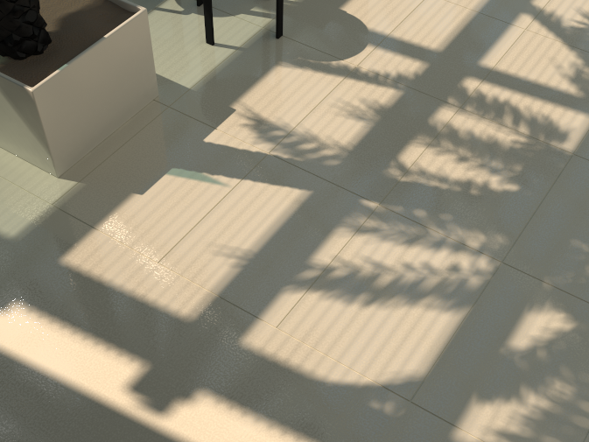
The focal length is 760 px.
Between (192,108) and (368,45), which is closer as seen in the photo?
(192,108)

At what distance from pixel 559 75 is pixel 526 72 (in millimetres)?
236

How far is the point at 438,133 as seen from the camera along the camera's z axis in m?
5.25

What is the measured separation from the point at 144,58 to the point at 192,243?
4.55ft

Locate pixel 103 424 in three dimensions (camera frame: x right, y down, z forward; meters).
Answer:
(-0.94, 1.00, 3.65)

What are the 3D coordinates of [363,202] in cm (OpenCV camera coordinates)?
(43, -11, 478)

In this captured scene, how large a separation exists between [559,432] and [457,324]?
79cm

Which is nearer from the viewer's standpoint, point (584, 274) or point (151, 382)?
point (151, 382)

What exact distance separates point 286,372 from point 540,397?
1.31 m

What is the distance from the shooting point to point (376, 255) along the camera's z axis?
4.48 meters

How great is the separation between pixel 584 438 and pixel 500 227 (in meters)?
1.44

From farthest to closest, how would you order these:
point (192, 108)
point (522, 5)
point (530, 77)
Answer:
point (522, 5)
point (530, 77)
point (192, 108)

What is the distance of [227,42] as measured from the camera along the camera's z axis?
589 centimetres

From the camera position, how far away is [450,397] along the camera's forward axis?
382 centimetres

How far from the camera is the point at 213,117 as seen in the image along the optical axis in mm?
5296

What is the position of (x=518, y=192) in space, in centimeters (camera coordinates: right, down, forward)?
(140, -17, 488)

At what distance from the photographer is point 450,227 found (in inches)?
183

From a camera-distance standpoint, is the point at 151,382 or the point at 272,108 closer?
the point at 151,382

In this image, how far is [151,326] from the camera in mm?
4078

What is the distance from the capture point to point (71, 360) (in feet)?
12.8

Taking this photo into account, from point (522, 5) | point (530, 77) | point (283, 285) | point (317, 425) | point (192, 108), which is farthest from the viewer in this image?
point (522, 5)

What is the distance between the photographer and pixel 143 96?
529cm

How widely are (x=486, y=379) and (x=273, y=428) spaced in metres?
1.14
